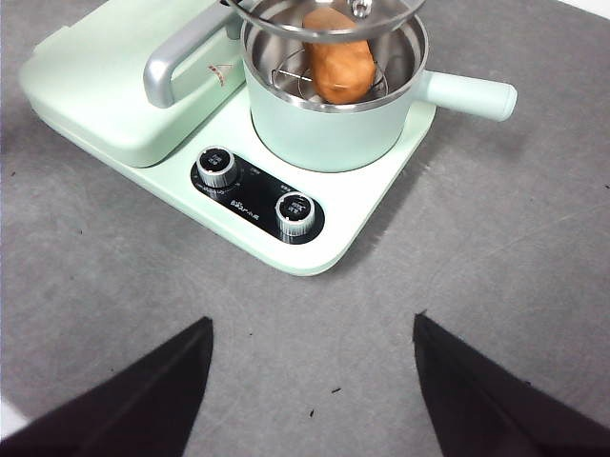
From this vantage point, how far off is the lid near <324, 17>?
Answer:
Approximately 36.3 cm.
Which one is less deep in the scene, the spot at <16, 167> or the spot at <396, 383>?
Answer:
The spot at <396, 383>.
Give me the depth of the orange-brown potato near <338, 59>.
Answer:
Approximately 35.5 cm.
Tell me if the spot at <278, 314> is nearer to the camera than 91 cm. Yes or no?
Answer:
Yes.
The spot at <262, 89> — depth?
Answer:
Approximately 34.1 cm.
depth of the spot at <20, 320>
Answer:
Approximately 38.0 cm.
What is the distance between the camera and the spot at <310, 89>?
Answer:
Approximately 41.4 cm.
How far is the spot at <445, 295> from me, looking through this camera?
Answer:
Approximately 40.4 cm.
